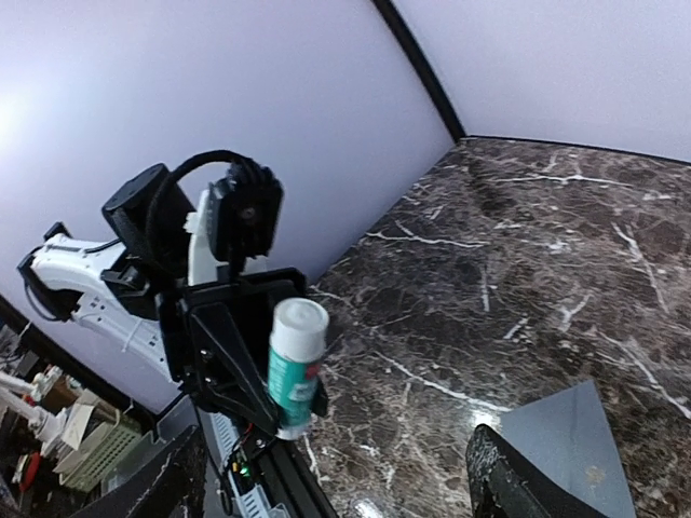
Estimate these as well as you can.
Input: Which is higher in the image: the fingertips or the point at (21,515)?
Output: The fingertips.
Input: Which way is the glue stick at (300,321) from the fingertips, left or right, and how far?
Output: Left: 0.015 metres.
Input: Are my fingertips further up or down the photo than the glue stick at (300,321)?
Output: Down.
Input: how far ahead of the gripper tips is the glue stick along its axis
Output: 0.060 metres.
